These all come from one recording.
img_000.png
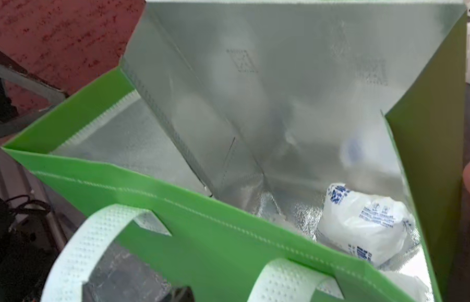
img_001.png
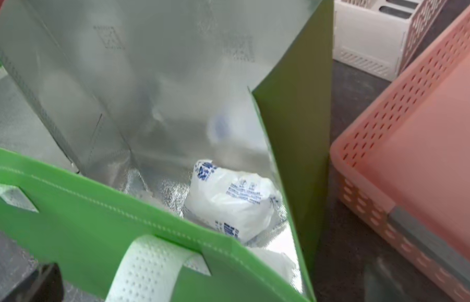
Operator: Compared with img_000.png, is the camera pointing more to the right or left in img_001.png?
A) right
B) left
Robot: A) right
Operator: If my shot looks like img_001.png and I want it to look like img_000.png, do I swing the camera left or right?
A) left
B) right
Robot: A) left
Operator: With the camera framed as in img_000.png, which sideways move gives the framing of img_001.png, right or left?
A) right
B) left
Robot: A) right
